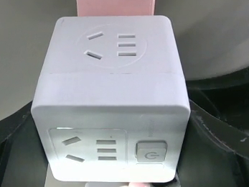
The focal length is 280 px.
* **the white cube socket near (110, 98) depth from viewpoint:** 10 centimeters
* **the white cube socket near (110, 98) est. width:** 6 centimeters
